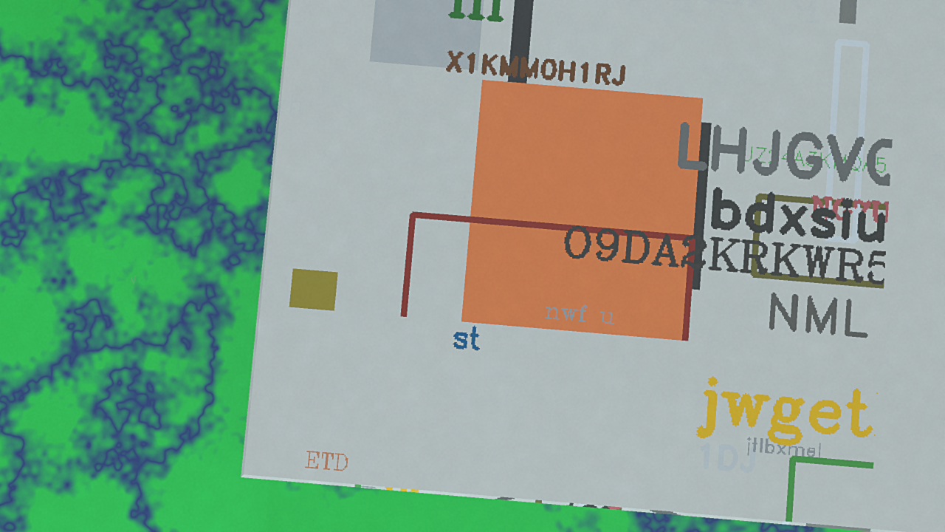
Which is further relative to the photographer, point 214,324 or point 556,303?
point 214,324

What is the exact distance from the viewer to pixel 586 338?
16.50 inches

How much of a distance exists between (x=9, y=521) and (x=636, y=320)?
20.3 centimetres

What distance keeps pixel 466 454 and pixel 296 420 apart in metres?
0.047

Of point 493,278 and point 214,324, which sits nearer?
point 493,278

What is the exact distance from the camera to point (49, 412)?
1.559ft

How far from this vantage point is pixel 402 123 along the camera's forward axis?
0.425 m

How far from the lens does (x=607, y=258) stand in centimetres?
42.1

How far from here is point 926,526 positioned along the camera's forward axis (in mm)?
414

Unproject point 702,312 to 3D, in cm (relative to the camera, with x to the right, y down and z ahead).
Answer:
(6.2, 1.3, 42.0)

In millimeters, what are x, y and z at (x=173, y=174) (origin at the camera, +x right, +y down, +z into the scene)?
(-93, -28, 483)

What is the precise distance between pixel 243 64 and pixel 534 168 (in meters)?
0.115

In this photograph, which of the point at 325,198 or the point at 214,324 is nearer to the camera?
the point at 325,198

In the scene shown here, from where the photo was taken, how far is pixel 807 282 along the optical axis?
421mm

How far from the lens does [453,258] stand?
16.60 inches

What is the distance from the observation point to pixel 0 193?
48.2 centimetres

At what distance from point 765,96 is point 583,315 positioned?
0.257 feet

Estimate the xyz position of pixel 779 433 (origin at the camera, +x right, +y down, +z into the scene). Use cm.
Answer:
(8.2, 4.5, 41.6)

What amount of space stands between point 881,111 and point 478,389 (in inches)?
5.28

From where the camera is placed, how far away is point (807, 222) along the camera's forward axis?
422mm

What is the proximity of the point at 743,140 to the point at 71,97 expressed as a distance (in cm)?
21.0
